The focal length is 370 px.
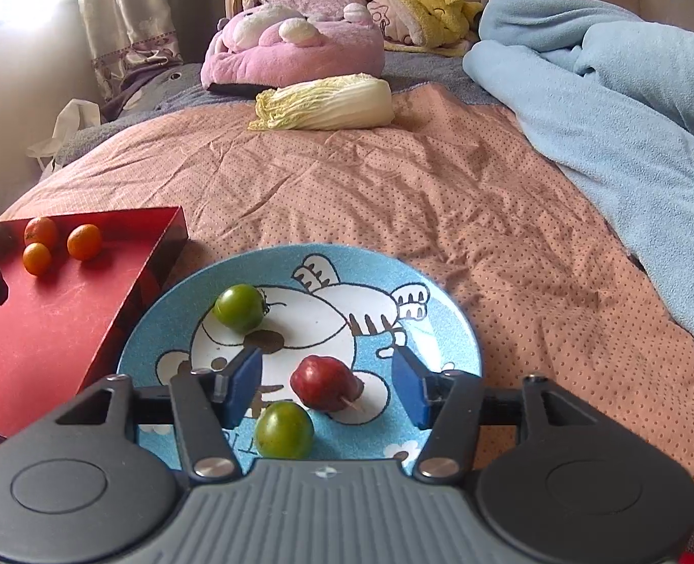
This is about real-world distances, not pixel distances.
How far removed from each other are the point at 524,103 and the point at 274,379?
453 mm

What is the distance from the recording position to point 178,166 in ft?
1.421

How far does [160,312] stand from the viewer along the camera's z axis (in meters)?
0.227

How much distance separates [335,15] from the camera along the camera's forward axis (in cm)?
101.3

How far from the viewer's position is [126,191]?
15.73 inches

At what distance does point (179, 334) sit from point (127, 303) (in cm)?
4.0

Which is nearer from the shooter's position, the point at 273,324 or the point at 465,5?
the point at 273,324

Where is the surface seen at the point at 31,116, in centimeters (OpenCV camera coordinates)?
(-120.9, -62.7, 97.7)

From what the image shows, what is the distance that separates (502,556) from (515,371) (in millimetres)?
191

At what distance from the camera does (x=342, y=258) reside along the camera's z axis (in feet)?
0.901

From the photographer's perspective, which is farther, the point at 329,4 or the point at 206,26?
the point at 206,26

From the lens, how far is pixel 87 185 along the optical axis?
41.1 centimetres

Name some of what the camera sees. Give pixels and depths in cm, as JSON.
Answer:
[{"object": "pink bedspread", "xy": [378, 200], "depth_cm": 35.3}, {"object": "napa cabbage", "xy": [328, 104], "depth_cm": 46.8}, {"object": "blue cartoon plate", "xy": [430, 322], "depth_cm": 23.2}, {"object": "dark red fruit", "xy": [323, 384], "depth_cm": 18.0}, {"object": "light blue blanket", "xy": [633, 124], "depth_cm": 28.8}]

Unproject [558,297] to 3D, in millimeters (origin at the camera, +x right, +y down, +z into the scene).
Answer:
(160, 13, 255)

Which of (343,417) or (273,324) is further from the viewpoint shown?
(273,324)

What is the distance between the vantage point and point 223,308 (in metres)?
0.234

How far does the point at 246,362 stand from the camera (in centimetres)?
11.5

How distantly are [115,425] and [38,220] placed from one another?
35.3cm
